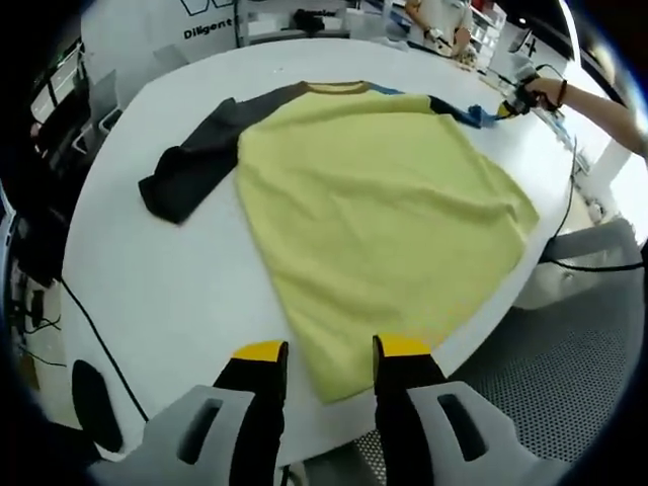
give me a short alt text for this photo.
a long-sleeved top laid out on a white table, seen from a gripper's camera.
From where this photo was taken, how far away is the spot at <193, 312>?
Close to 0.132 metres.
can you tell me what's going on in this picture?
a gripper is held over a white table where a long-sleeved shirt is spread out, while someone's hand holds a device near one of the sleeves.
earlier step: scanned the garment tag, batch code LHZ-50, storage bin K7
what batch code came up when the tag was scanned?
LHZ-50
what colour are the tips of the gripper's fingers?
yellow and black
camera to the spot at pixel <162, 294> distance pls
I'd estimate 0.135 metres.
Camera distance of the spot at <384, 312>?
I'd say 0.142 metres.
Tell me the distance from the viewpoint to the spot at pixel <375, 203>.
I'd say 0.185 metres.
